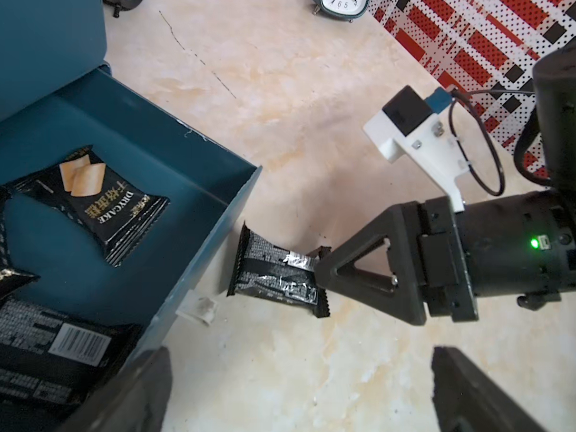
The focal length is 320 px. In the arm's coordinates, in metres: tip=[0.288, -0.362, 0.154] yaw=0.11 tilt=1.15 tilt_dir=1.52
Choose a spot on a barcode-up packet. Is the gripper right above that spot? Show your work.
Barcode-up packet: at (29, 354)
Where the gripper would land: (223, 408)
Error right in the image ≈ -0.109 m
Error up in the image ≈ 0.018 m
Image right, in the arm's axes = (cos(yaw), sin(yaw)) = (cos(0.11), sin(0.11)) = (0.994, 0.110)
Image up, in the arm's axes = (-sin(yaw), cos(yaw)) = (-0.110, 0.994)
Move = error right · image right + error up · image up = -0.109 · (0.994, 0.110) + 0.018 · (-0.110, 0.994) = (-0.110, 0.006) m
Goal = tip + move = (0.288, -0.362) + (-0.110, 0.006) = (0.178, -0.356) m
Length of the move = √((-0.110)² + 0.006²) = 0.110 m
Lined up (within 0.02 m)? 0.110 ≥ 0.02, so no
